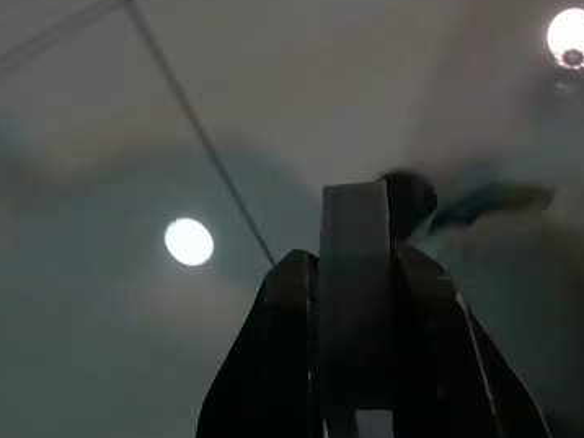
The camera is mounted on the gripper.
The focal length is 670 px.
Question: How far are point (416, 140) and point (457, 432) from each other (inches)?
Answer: About 23.3 inches apart.

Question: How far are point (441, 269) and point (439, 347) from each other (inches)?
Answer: About 0.7 inches apart.

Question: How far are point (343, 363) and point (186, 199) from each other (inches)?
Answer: About 23.3 inches apart.

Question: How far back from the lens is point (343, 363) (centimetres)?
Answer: Looks like 9.1 centimetres.

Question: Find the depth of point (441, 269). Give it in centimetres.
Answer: Somewhere near 9.5 centimetres.

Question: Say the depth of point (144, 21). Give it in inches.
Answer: It's about 25.0 inches away.

